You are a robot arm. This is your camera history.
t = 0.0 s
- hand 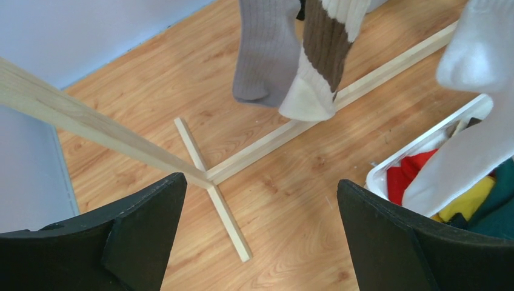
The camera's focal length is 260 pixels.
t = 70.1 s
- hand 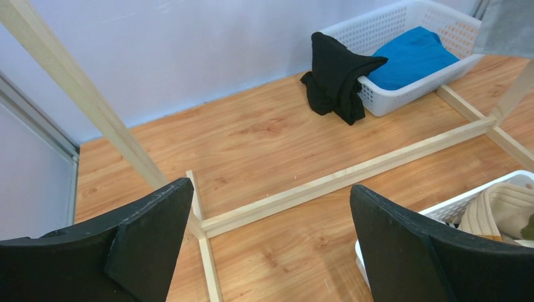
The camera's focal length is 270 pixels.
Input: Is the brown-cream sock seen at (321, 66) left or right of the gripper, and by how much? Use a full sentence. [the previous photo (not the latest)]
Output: Seen from the wrist camera, the brown-cream sock seen at (321, 66) is offset from the fingertips by 4.0 cm to the right.
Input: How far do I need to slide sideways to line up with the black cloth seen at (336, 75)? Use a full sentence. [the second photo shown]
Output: The left/right gap between the gripper fingers and the black cloth seen at (336, 75) measures 12.2 cm to the right.
